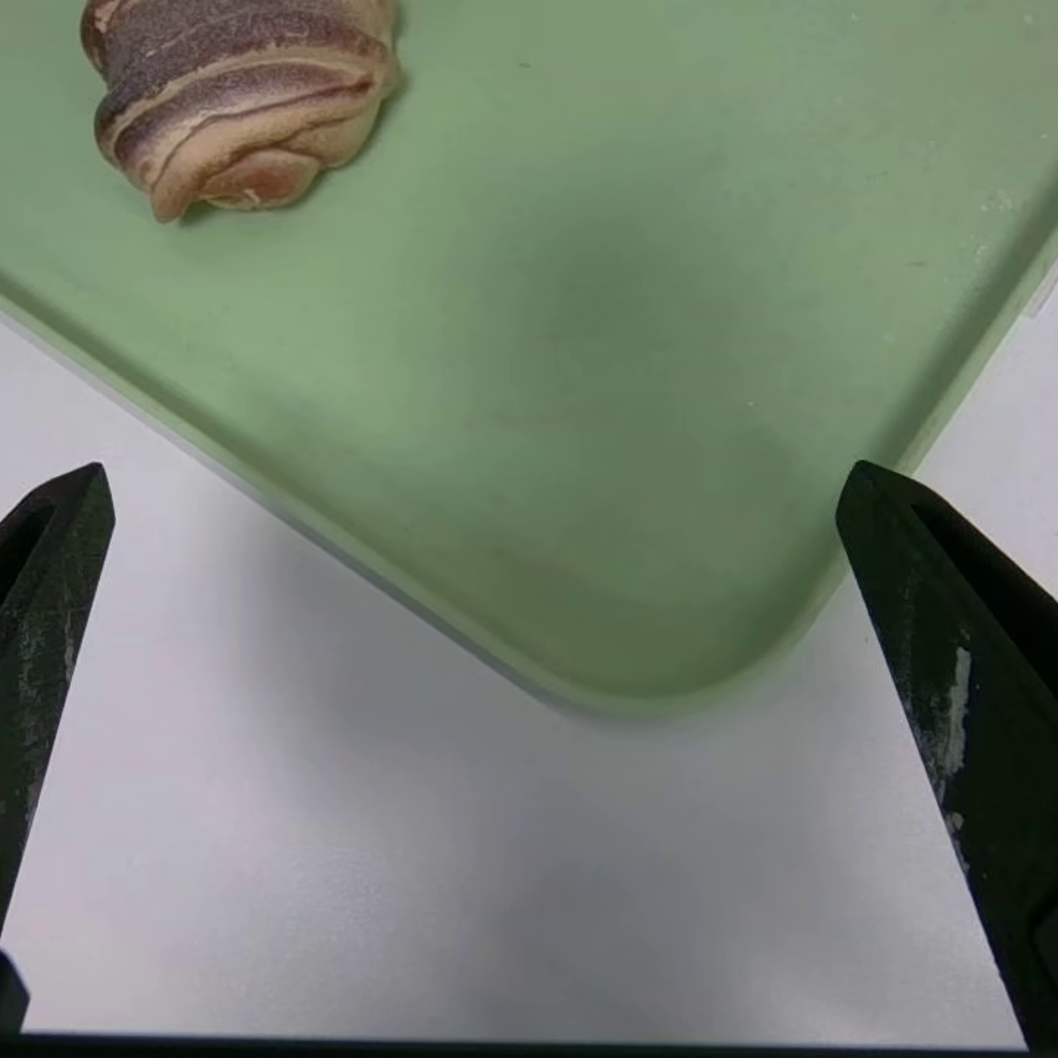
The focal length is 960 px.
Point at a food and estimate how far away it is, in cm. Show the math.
Location: (247, 78)
Edges: (97, 110), (378, 110)
Size in the image = 378 − 97 = 281 px
True size ≈ 5.9 cm
Depth = focal length × true size ÷ size in the image = 960 × 5.9 ÷ 281 = 20.2 cm
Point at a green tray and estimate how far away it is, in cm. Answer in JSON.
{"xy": [653, 281], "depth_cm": 19.8}
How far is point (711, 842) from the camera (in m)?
0.176
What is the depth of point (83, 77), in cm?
24.5
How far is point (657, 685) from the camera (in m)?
0.182
